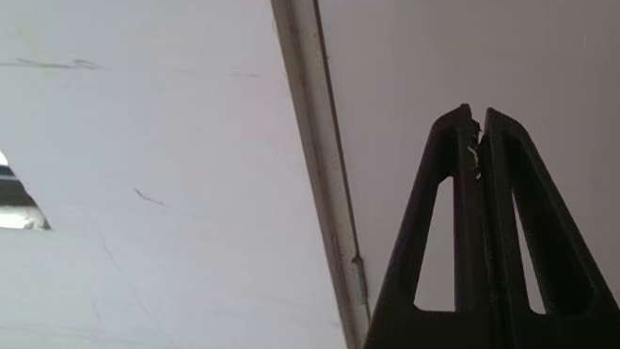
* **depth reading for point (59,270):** 103 cm
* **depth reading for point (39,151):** 83 cm
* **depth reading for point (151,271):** 97 cm
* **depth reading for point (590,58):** 55 cm
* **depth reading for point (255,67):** 64 cm
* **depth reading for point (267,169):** 74 cm
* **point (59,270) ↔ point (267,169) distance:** 46 cm
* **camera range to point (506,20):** 55 cm
